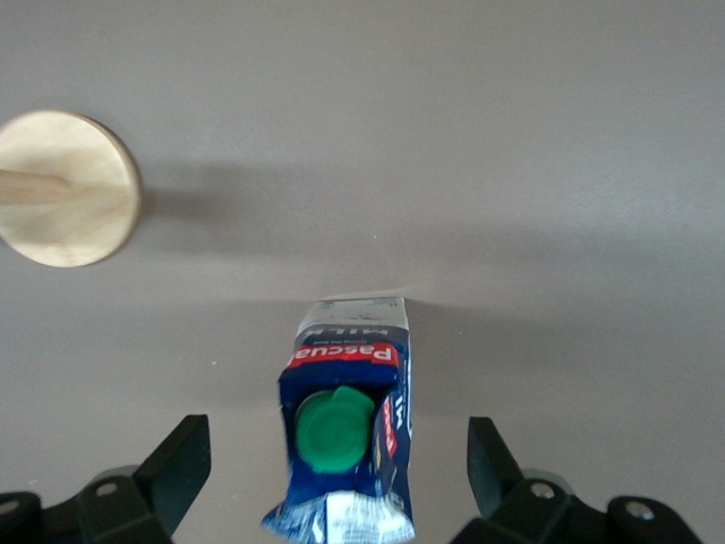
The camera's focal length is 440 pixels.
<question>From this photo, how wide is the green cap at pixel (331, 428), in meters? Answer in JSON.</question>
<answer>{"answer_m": 0.030}</answer>
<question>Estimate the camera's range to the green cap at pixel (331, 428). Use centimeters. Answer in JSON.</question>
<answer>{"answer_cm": 17.6}</answer>
